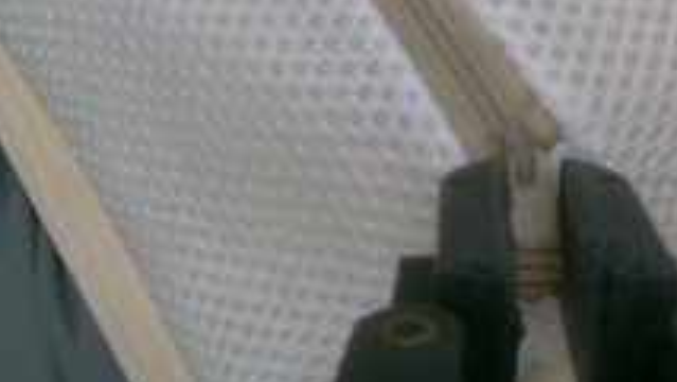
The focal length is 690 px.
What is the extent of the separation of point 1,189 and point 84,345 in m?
0.082

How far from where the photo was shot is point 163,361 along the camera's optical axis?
0.143 meters

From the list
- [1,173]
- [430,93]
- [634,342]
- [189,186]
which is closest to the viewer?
[634,342]

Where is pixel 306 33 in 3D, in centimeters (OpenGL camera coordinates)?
(-0.5, 2.8, -12.4)

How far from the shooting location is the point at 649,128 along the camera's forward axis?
11.6 centimetres

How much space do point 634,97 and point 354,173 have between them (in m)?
0.052

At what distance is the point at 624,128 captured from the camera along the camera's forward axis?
11.4 centimetres

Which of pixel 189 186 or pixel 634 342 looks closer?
pixel 634 342

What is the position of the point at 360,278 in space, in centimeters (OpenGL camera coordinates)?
(0.4, -1.4, -11.3)

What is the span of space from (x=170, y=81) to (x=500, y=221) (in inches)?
3.05

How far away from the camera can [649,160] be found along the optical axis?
0.116 meters

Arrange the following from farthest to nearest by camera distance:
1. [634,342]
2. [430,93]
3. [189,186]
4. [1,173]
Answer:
[1,173]
[189,186]
[430,93]
[634,342]

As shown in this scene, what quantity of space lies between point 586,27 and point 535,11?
1.1 cm

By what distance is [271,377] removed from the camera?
12.1 cm

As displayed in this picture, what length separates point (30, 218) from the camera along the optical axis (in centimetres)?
26.4

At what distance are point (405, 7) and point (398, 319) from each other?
72mm

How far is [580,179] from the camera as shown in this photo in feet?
0.302

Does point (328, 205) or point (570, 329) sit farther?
point (328, 205)

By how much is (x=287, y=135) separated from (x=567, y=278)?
54 mm

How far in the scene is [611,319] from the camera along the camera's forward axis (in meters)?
0.072

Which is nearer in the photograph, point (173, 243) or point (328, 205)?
point (328, 205)

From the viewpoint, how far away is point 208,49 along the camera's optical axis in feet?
0.432

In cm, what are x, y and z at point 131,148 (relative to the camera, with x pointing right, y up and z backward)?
(-4.0, 0.9, -14.6)
